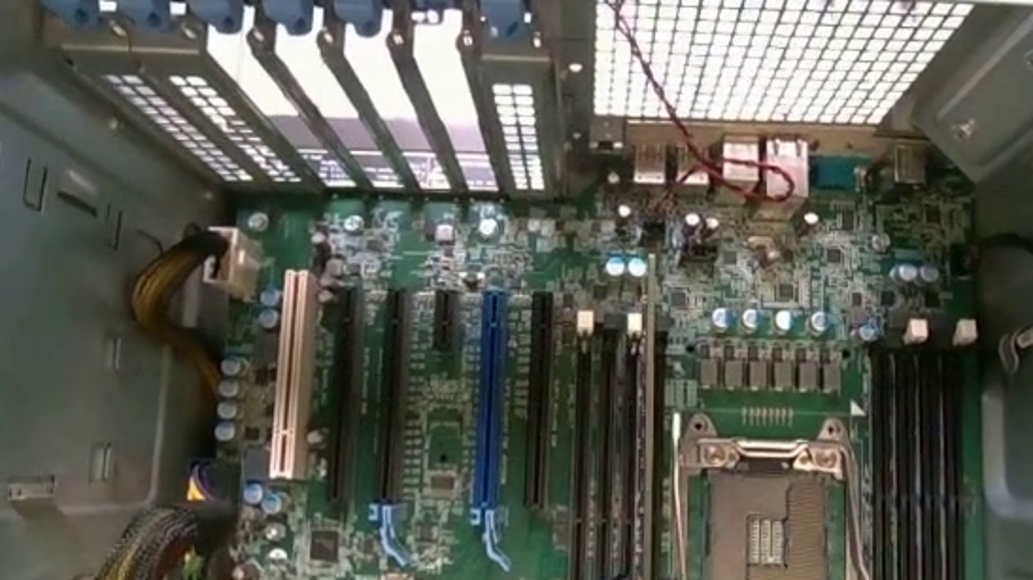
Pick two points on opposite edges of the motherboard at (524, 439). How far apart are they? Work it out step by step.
Actual span ≈ 32.7 cm
Opposite edges: (205, 457), (976, 414)
Span in the image = √((976 - 205)² + (457 - 414)²) = 772 px
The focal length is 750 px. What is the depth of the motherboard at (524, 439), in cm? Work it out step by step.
Distance = focal length × actual span / span in the image = 750 × 32.7 / 772 = 31.8 cm
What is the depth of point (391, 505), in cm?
29.9
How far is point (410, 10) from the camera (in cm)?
21.4
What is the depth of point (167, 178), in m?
0.28
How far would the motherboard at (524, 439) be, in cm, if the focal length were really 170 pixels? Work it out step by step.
Distance = focal length × actual span / span in the image = 170 × 32.7 / 772 = 7.2 cm
